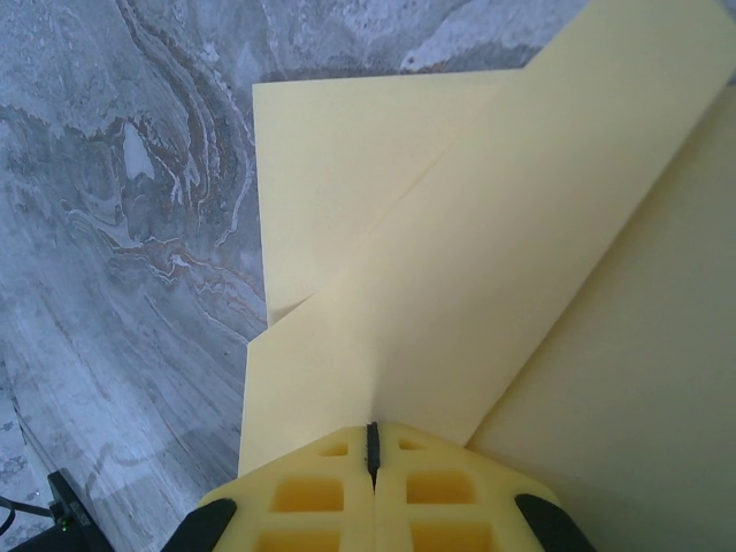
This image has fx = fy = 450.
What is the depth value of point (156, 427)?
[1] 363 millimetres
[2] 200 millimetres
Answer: [2]
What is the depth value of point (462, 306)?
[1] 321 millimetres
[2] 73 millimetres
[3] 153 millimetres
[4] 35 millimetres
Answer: [2]
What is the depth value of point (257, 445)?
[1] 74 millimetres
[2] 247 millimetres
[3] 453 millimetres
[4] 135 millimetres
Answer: [4]
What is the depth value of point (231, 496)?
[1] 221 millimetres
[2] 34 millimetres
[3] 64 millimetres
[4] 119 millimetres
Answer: [3]
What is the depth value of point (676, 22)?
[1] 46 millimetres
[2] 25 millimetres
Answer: [1]
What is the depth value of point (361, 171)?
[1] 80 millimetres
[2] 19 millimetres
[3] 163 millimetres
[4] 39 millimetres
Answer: [1]
